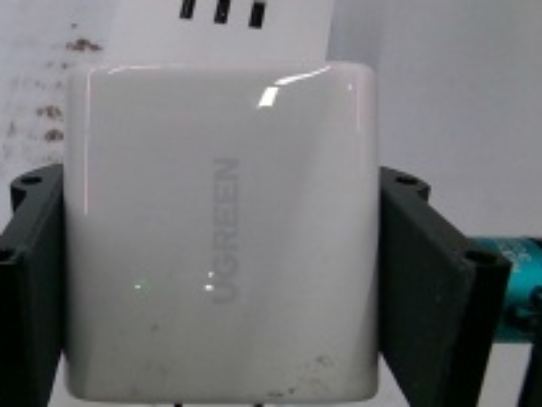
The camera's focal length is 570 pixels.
Question: What distance is the white UGREEN charger @ (218, 233) from the camera at? No need to be exact.
Answer: 0.09 m

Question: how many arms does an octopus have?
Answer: eight arms

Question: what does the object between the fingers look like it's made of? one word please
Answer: plastic

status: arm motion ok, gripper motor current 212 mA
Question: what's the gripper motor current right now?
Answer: 212 mA

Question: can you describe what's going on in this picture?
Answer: a glossy white block with rounded corners and UGREEN printed on it is held between two black gripper fingers. behind it is a pale surface with some brownish marks on the left and a few short black bars at the top. part of a teal cylindrical thing shows at the right edge.

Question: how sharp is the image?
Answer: it's a bit soft and low-res, with some bright reflections.

